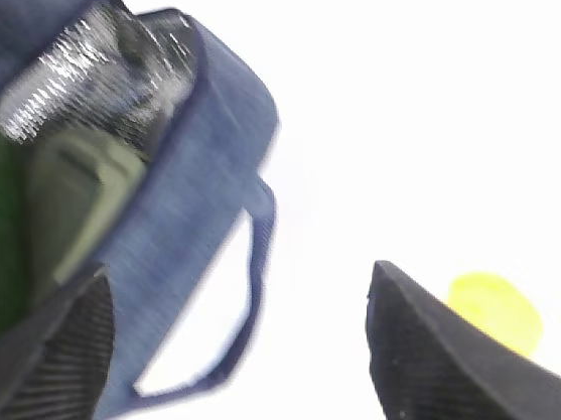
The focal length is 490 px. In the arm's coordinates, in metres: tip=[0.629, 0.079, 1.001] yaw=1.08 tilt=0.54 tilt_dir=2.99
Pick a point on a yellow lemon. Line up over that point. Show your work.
Yellow lemon: pixel (483, 298)
Where the gripper would land: (293, 253)
Error right in the image ≈ 0.123 m
Error up in the image ≈ -0.028 m
Image right, in the arm's axes = (cos(yaw), sin(yaw)) = (cos(1.08), sin(1.08)) = (0.471, 0.882)
Image up, in the arm's axes = (-sin(yaw), cos(yaw)) = (-0.882, 0.471)
Move = error right × image right + error up × image up = 0.123 × (0.471, 0.882) + (-0.028) × (-0.882, 0.471) = (0.083, 0.095) m
Target = tip + move = (0.629, 0.079) + (0.083, 0.095) = (0.712, 0.174) m
Distance to move = √(0.083² + 0.095²) = 0.126 m
Lined up already (within 0.02 m)? 0.126 ≥ 0.02, so no
